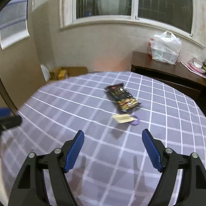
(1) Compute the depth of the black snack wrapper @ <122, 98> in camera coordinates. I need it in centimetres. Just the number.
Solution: 21.7
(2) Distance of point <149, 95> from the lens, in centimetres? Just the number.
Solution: 23.6
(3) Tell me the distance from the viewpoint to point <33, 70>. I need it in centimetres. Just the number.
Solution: 70.5
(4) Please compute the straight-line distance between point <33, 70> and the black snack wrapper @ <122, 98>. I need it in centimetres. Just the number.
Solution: 90.1
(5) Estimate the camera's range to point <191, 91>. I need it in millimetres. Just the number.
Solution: 482
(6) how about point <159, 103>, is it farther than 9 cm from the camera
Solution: yes
